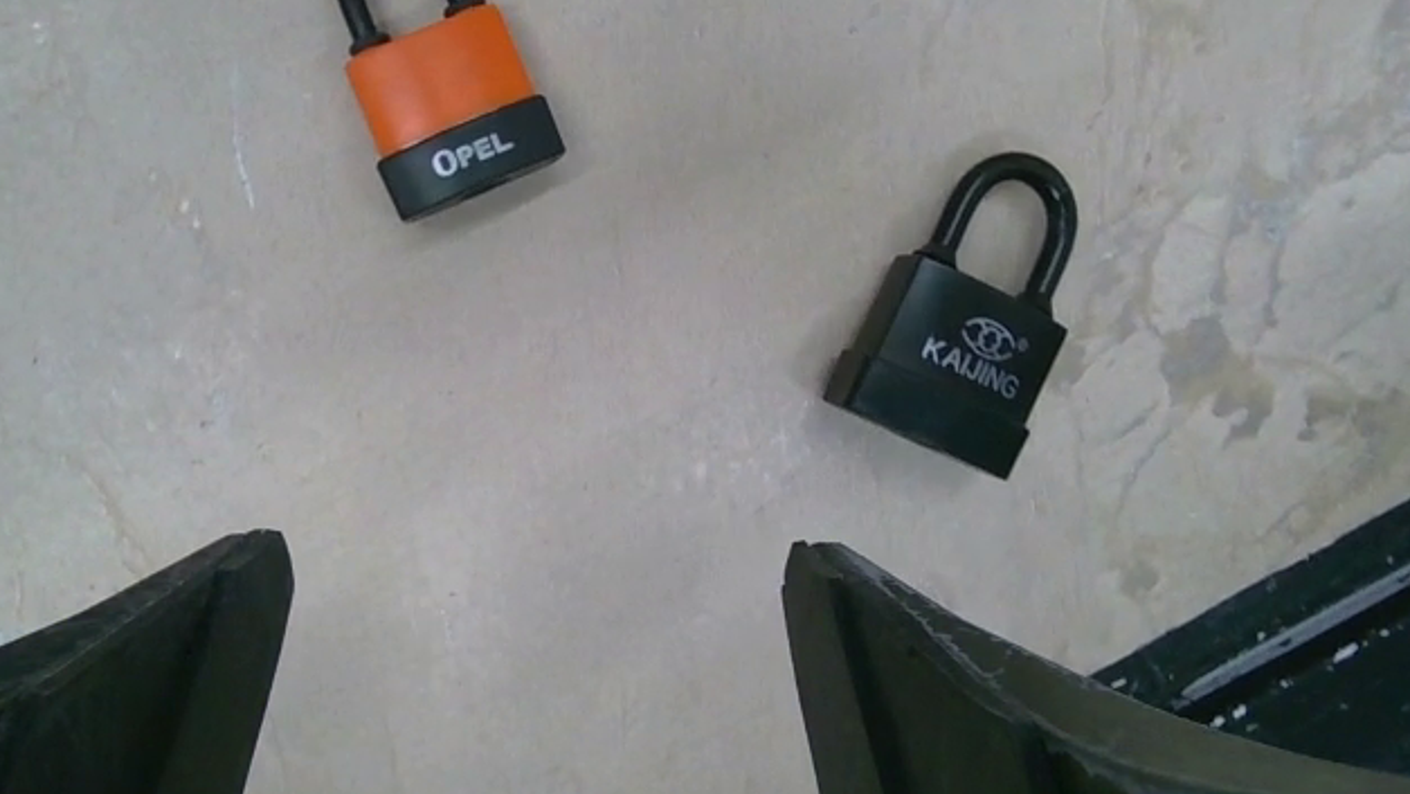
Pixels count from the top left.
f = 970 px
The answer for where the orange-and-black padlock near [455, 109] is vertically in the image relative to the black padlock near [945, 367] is up.
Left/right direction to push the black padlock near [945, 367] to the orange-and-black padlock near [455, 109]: left.
